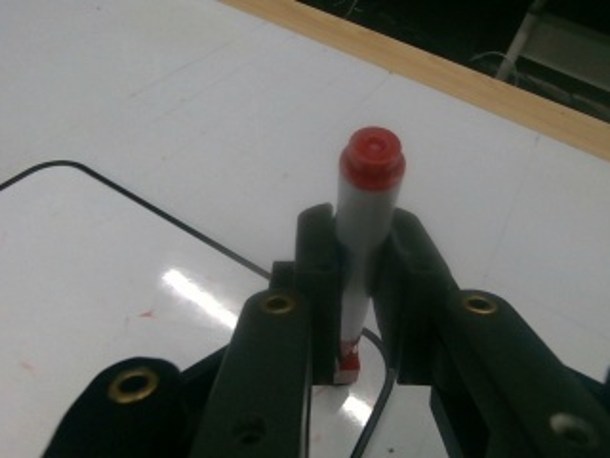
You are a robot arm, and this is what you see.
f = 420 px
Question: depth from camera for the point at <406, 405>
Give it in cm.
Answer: 16.0

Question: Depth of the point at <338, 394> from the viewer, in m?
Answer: 0.159

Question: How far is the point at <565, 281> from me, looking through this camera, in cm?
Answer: 21.0

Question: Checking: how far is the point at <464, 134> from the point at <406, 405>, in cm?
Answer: 19.6

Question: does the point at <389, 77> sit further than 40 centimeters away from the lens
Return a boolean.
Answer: False

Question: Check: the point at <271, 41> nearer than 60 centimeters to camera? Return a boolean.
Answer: True

